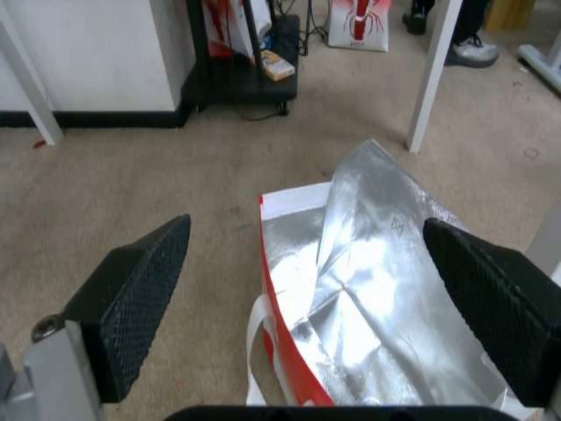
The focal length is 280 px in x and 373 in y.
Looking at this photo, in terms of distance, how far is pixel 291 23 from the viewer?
4.409 ft

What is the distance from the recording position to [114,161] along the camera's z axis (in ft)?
2.922

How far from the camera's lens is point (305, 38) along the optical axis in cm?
132.3

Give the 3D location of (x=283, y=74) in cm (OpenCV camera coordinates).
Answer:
(0.5, -37.0, 101.4)

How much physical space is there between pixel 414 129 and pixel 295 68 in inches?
18.63

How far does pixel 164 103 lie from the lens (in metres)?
0.947

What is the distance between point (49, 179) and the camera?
84.5 cm

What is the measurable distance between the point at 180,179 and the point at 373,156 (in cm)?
60.8

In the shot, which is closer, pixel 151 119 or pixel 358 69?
pixel 151 119

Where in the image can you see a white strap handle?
[253,327]

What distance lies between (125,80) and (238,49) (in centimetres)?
41.0

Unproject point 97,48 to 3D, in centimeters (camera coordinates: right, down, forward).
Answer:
(-56.9, -37.6, 85.8)

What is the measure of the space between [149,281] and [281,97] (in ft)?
3.116

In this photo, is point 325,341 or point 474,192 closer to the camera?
point 325,341

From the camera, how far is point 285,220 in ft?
1.179

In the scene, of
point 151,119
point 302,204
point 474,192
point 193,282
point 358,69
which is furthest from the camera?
point 358,69

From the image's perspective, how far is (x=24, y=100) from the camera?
863mm

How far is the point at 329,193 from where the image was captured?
362mm
